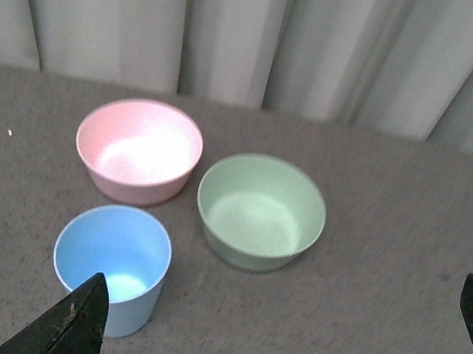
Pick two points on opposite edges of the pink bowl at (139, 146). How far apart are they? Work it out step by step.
Actual size ≈ 11.6 cm
Edges: (79, 152), (202, 152)
Apparent size = 202 - 79 = 123 px
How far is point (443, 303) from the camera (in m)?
0.408
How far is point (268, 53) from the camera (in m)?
0.511
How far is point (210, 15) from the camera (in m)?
0.493
